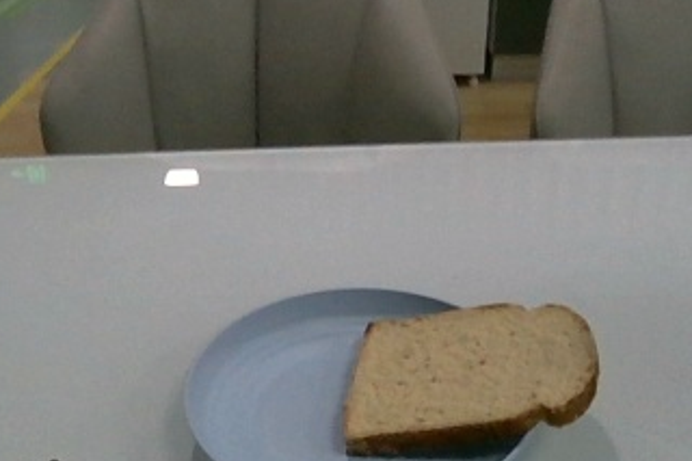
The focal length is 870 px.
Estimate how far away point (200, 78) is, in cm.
105.0
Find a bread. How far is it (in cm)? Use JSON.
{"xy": [463, 379], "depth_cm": 47.1}
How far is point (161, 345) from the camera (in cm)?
57.5
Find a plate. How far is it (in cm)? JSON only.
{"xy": [271, 382], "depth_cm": 52.4}
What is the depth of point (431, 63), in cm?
97.1
